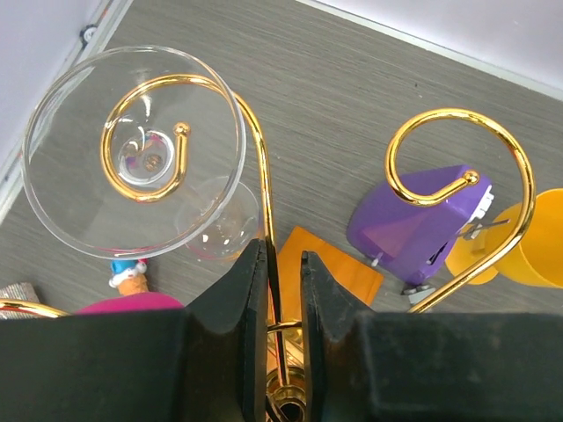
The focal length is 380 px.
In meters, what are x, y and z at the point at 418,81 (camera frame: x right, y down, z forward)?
(0.188, -0.178, 0.512)

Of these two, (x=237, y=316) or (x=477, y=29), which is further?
(x=477, y=29)

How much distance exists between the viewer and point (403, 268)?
42.0 centimetres

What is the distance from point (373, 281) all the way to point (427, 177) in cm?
16.0

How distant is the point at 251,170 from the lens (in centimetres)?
48.5

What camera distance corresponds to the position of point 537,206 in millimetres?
328

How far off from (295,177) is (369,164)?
0.098 meters

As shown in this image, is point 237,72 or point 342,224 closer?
point 342,224

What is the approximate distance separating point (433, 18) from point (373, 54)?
3.53 inches

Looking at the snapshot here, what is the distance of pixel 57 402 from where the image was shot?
0.099 feet

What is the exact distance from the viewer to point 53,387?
0.031m

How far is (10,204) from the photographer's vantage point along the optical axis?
0.483 meters

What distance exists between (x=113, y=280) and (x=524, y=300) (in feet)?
1.586

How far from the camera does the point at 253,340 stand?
0.242ft

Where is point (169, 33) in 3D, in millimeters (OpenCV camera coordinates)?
(-155, -246, 531)

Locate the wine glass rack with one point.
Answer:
(454, 112)

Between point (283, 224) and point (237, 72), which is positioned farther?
point (237, 72)

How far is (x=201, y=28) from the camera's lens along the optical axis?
1.749 ft
